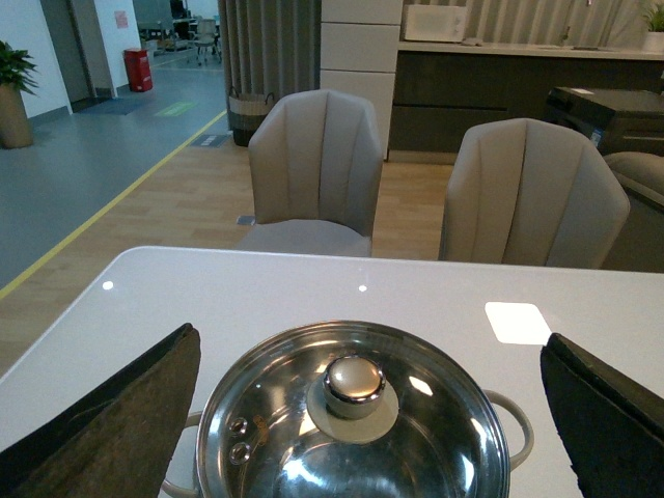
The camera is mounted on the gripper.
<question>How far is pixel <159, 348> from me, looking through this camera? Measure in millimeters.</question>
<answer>It's 88 mm away.</answer>
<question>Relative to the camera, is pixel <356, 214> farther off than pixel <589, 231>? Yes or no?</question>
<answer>yes</answer>
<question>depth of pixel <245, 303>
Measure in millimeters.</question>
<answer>705 mm from the camera.</answer>
